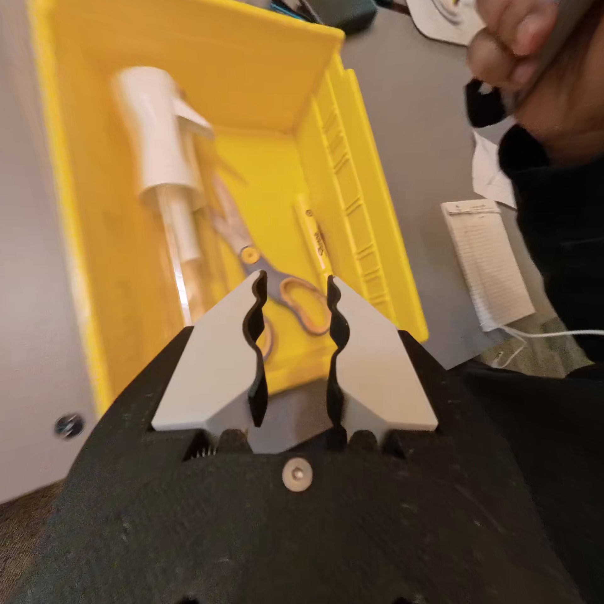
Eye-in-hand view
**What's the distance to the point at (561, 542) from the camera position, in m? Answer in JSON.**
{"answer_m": 0.16}

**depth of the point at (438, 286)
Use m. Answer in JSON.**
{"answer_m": 0.36}

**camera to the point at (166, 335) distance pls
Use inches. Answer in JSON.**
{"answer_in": 9}

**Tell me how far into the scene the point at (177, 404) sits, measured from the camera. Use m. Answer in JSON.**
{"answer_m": 0.07}

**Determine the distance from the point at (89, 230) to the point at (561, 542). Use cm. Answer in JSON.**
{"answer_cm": 34}

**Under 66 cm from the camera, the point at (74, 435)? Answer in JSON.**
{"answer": true}

